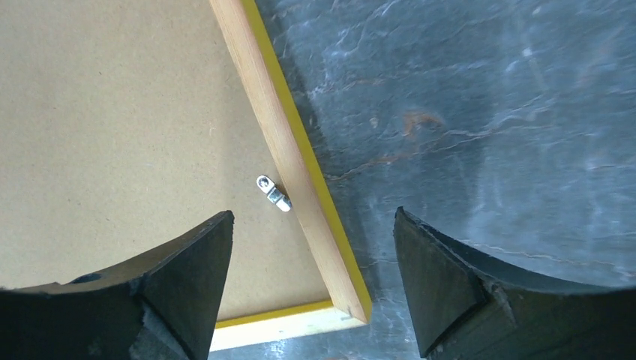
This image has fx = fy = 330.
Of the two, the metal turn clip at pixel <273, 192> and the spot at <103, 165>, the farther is the spot at <103, 165>.
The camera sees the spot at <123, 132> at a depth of 20 centimeters.
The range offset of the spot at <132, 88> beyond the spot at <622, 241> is 4 centimeters.
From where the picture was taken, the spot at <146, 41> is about 18 centimeters away.
